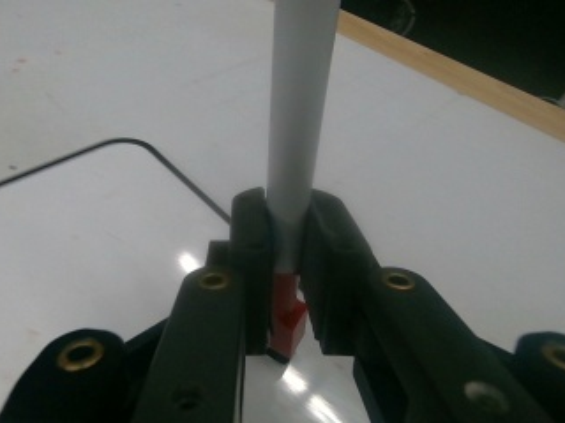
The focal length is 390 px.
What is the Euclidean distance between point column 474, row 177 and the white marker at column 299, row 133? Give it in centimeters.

approximately 18.2 centimetres

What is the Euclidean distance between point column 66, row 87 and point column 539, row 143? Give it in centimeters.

approximately 30.4 centimetres

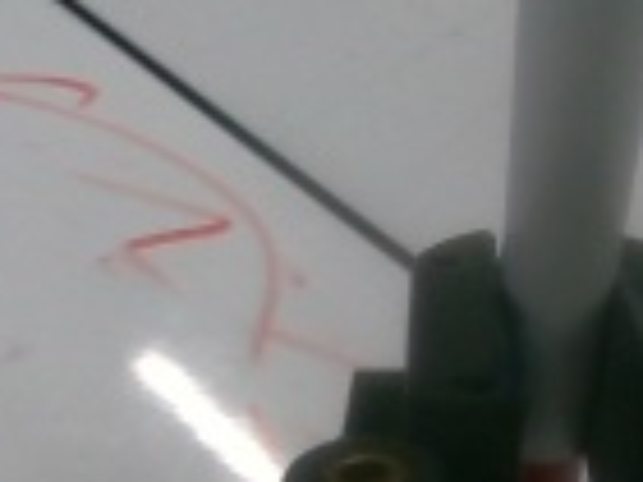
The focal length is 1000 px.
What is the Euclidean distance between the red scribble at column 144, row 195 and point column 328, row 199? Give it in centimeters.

approximately 3.3 centimetres

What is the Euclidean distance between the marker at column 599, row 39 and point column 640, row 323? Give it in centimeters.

approximately 2.6 centimetres

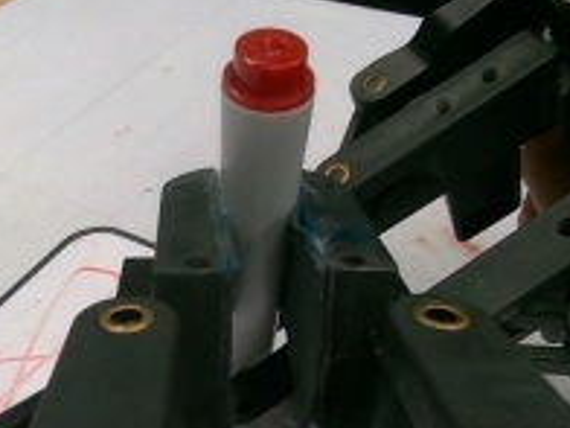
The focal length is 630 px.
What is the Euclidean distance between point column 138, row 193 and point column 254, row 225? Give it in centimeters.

approximately 22.4 centimetres

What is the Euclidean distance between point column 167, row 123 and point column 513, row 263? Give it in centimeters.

approximately 27.6 centimetres

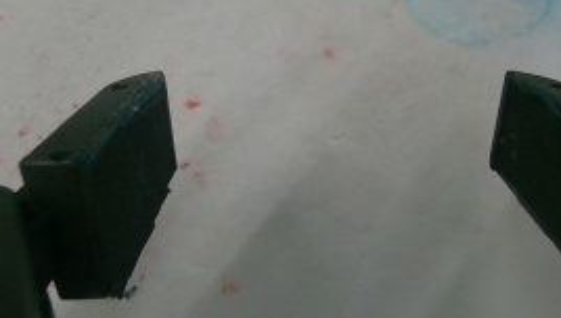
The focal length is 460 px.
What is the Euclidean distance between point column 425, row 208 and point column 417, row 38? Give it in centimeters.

approximately 5.5 centimetres

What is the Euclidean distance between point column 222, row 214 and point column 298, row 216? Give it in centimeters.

approximately 2.1 centimetres

